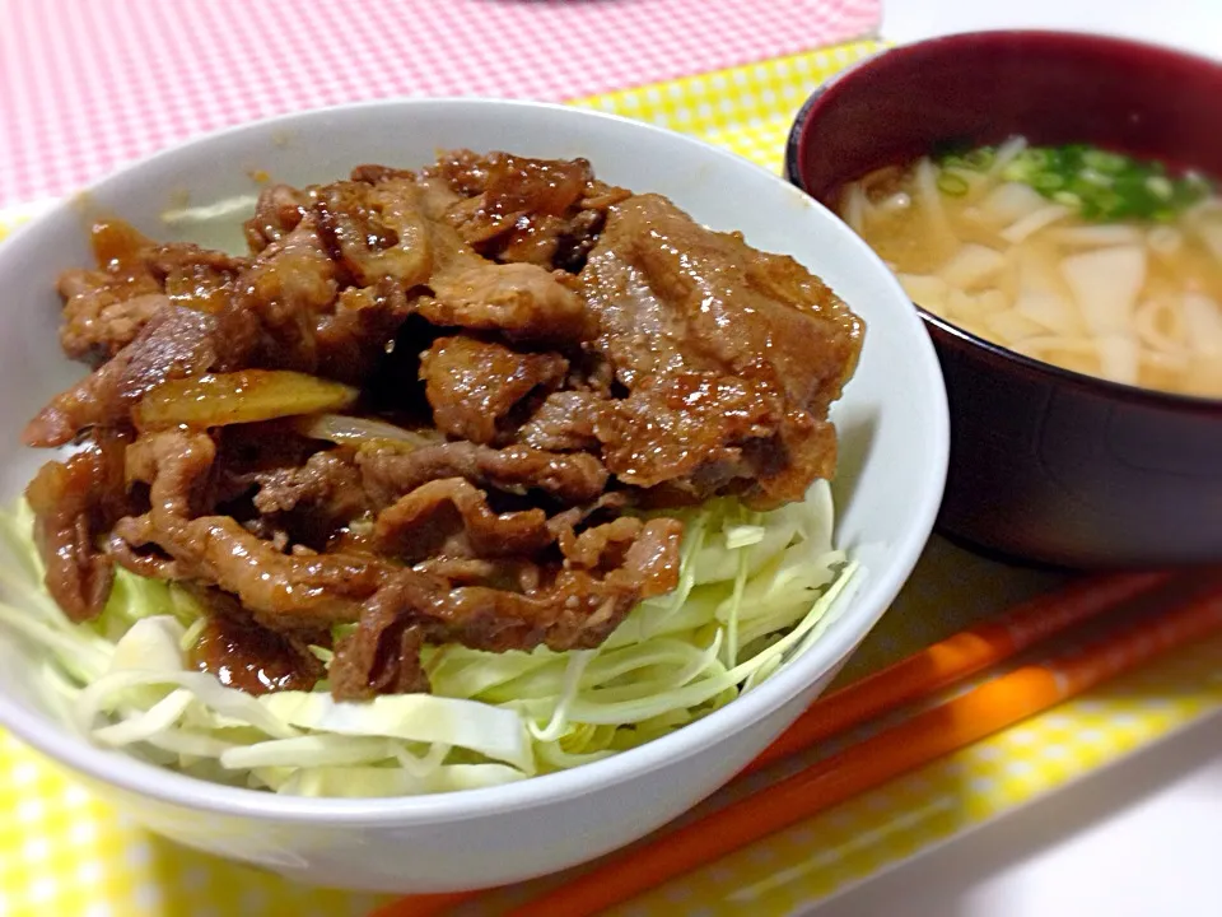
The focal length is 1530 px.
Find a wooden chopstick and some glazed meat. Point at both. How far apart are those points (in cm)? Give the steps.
Wooden chopstick: at (956, 660), depth ≈ 25.2 cm
Glazed meat: at (425, 412), depth ≈ 23.8 cm
Offset in the image plane ≈ 9.5 cm
Depth offset = 25.2 − 23.8 = 1.4 cm
Total distance = √(offset in the image plane² + depth offset²) = √(9.5² + 1.4²) = 9.6 cm
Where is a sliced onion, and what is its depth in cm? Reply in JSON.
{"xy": [362, 431], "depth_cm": 22.9}
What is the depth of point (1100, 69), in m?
0.31
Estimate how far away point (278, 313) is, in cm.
22.2
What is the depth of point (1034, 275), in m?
0.31
